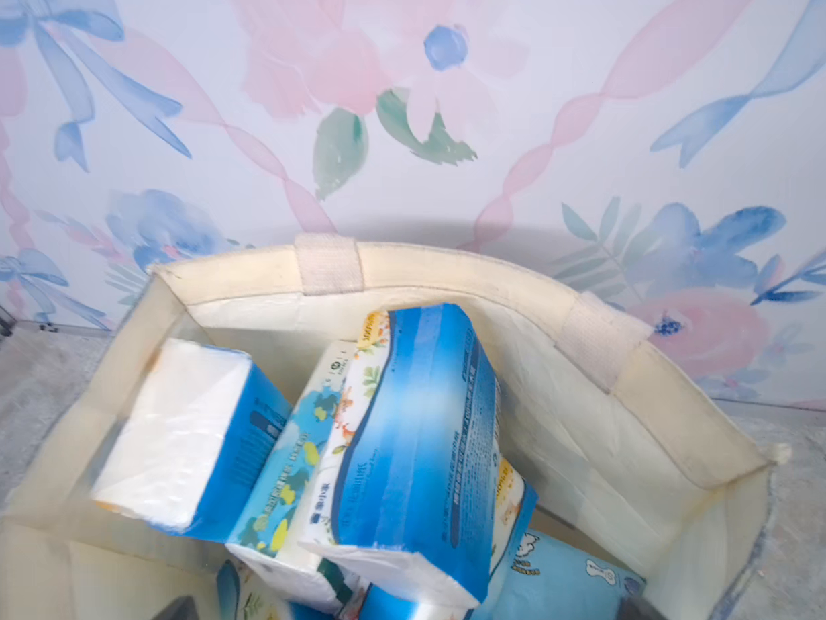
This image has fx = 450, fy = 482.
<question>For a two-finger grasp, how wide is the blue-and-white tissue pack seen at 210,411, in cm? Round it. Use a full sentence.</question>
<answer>A grasp on the blue-and-white tissue pack seen at 210,411 requires a jaw opening of about 8cm.</answer>
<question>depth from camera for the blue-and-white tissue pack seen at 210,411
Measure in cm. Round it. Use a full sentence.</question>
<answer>Along the camera's viewing axis, the blue-and-white tissue pack seen at 210,411 is 25cm out.</answer>
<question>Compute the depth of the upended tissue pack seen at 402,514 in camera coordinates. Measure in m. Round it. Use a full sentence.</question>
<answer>Measured from the camera, the upended tissue pack seen at 402,514 is 0.19m away.</answer>
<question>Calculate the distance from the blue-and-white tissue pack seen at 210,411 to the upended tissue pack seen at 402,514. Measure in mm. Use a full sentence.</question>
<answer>The upended tissue pack seen at 402,514 lies at a distance from the blue-and-white tissue pack seen at 210,411 of about 124mm.</answer>
